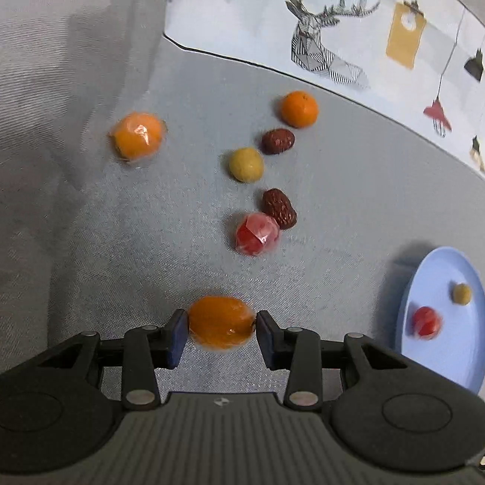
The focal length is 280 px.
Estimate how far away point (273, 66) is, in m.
0.278
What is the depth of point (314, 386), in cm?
6.5
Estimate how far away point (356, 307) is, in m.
0.217
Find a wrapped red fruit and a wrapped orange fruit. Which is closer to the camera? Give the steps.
Wrapped red fruit: pixel (256, 234), depth ~ 18.7 cm
Wrapped orange fruit: pixel (220, 322), depth ~ 14.3 cm
Comparison: 14.3 < 18.7
Closer to the camera: wrapped orange fruit
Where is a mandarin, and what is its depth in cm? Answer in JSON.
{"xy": [299, 109], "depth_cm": 23.4}
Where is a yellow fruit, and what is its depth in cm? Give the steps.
Location: (246, 164)
Edge pixels: (226, 167), (264, 163)
Size in the image = sqrt((264 - 226)**2 + (167 - 163)**2) = 38 px
Actual size ~ 3.0 cm
Depth = focal length * actual size / size in the image = 280 * 3.0 / 38 = 22.1 cm
